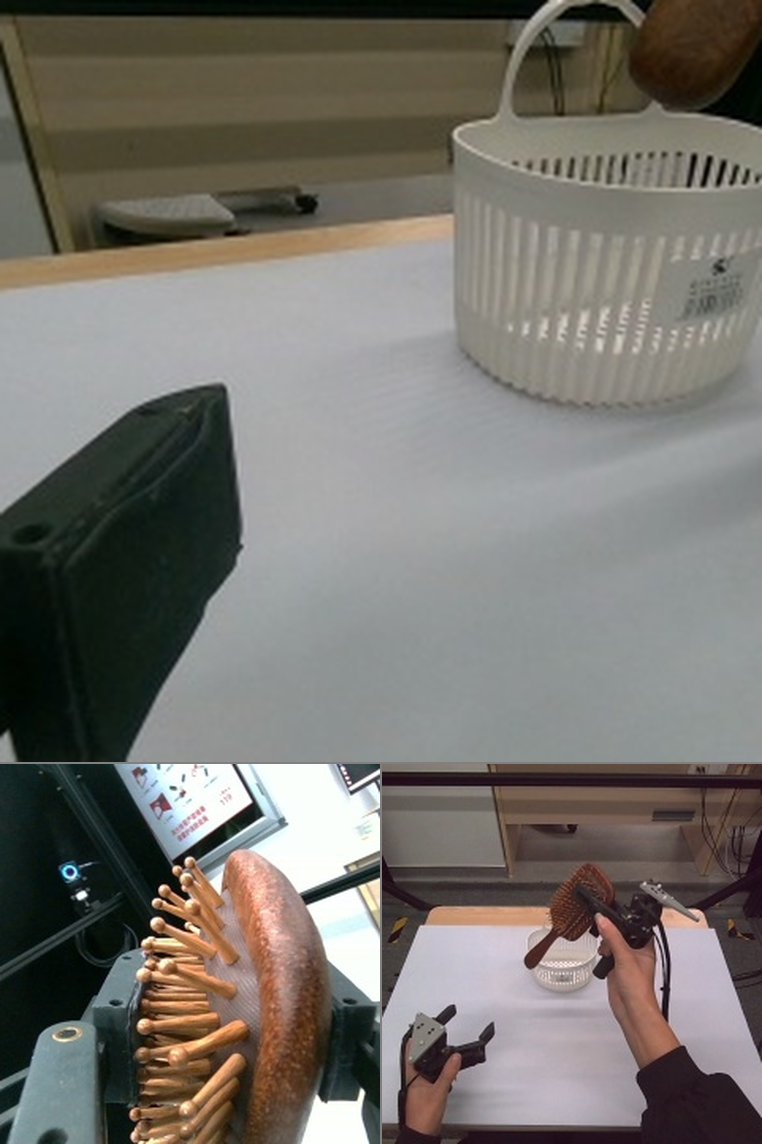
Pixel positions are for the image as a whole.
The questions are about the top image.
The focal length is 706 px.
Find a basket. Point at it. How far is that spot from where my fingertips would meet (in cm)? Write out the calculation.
Where the fingertips would meet: pixel (531, 420), depth ≈ 11.4 cm
Basket: pixel (620, 260), depth ≈ 26.6 cm
Forward = object depth − fingertip depth = 26.6 − 11.4 = 15.2 cm
Right of the fingertips ≈ 4.7 cm
Down from the fingertips ≈ -5.0 cm
Straight-line distance = √(forward² + right² + down²) = √(15.2² + 4.7² + (-5.0)²) = 16.7 cm
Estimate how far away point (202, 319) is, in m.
0.358
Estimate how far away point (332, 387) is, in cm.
31.3
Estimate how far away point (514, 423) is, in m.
0.297
